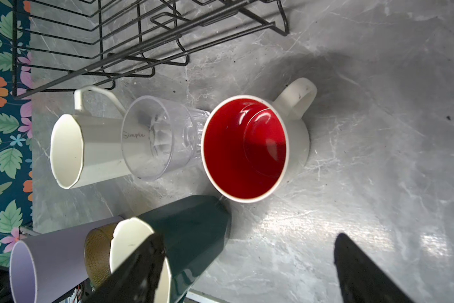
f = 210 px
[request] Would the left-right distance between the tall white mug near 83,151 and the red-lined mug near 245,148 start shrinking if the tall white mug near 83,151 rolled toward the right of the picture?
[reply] yes
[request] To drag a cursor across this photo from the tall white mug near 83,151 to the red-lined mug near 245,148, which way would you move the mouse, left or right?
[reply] right
